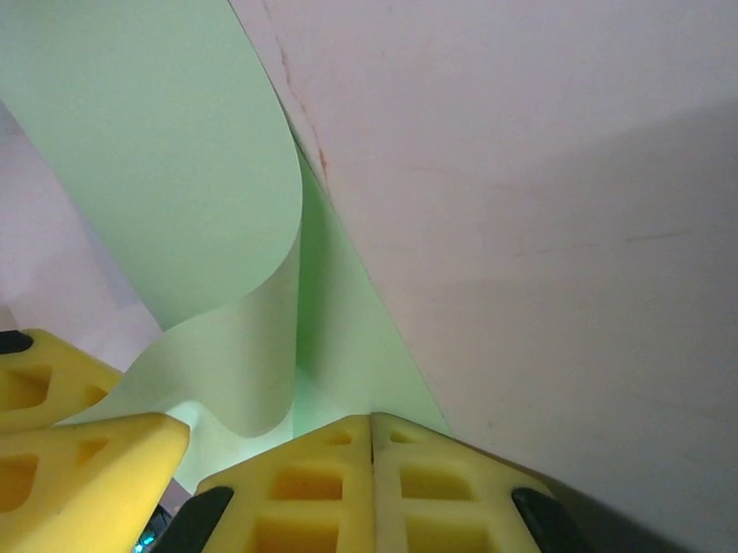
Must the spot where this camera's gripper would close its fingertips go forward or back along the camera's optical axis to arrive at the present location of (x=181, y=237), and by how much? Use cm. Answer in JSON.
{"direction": "forward", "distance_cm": 2.1}

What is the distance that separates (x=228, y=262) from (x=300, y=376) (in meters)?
0.031

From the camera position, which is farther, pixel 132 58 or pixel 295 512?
pixel 132 58

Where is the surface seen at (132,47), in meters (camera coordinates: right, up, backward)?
(-0.051, 0.049, -0.097)

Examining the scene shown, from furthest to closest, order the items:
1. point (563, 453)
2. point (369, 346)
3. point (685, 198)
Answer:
1. point (369, 346)
2. point (563, 453)
3. point (685, 198)

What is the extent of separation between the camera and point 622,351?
5.2 centimetres

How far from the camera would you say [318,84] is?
69 mm

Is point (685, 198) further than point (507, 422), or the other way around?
point (507, 422)

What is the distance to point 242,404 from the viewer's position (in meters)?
0.100

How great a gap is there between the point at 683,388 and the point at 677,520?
0.019 meters

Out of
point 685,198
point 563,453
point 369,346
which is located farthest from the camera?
point 369,346

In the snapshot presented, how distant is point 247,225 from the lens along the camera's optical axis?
93 millimetres

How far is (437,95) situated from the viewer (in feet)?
0.184

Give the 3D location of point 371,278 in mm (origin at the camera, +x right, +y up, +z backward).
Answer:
(1, 0, -77)

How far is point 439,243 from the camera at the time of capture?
0.065 m

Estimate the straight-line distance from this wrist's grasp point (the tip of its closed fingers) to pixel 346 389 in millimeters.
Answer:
11

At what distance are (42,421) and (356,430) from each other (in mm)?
64

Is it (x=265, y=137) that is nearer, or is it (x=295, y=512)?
(x=295, y=512)

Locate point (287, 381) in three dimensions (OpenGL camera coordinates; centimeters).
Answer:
(-1.8, -2.4, -10.1)

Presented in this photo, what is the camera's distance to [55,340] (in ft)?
0.340

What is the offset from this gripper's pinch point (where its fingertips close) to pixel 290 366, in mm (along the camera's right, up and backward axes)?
(-18, 14, -5)

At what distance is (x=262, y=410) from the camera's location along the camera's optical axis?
103 mm

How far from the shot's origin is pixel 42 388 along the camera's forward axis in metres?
0.102

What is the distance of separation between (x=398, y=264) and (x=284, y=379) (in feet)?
0.146

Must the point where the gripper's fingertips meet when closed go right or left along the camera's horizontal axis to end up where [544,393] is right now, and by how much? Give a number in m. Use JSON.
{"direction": "right", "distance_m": 0.023}

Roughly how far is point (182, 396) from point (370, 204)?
6.0 centimetres

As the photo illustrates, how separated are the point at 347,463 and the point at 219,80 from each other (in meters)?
0.070
